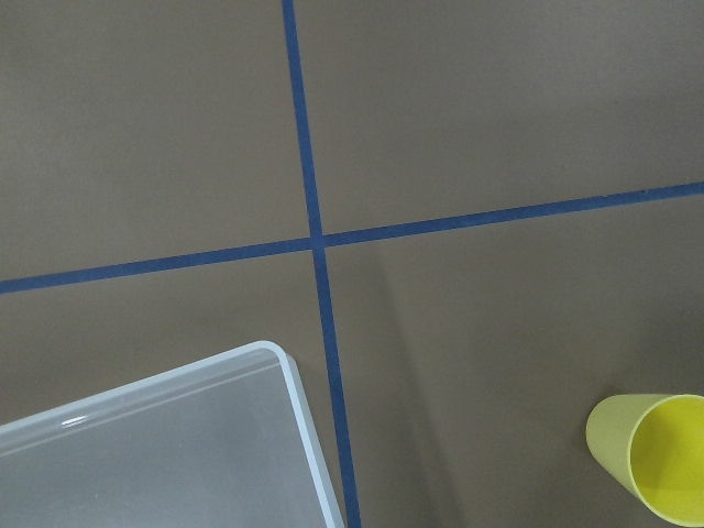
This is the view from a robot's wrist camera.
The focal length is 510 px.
(1) I want to know how far point column 288, row 106 is from the camera. Give it in m. Digits only.
Solution: 0.428
(2) What's the camera depth reading for point column 576, row 84 (m)? Digits only.
Solution: 0.430
(3) How far off is point column 639, row 108 from whoever took this picture (m)? Digits only.
Solution: 0.426
(4) Give the depth of point column 453, row 150 relative to the camera. Give it in m. Digits only.
Solution: 0.422
(5) In this picture, how far from the camera is point column 205, row 89 (m)? Digits only.
Solution: 0.431
